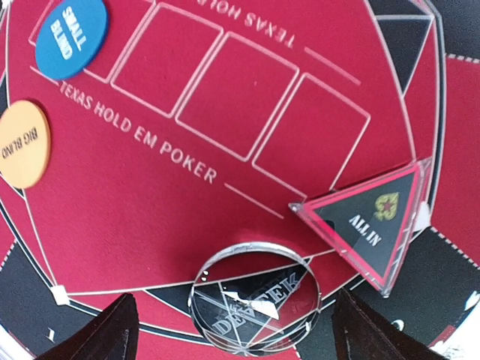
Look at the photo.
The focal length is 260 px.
Would the blue disc near <72, 34> mostly fit inside a crop of the image's left half?
=> Yes
To bring the orange disc near <24, 124> within the gripper's grasp, should the gripper travel toward the camera image's right side?
=> No
Looking at a transparency of this image from the side where it reads correctly, is the blue disc near <72, 34> to the left or right?
=> Left
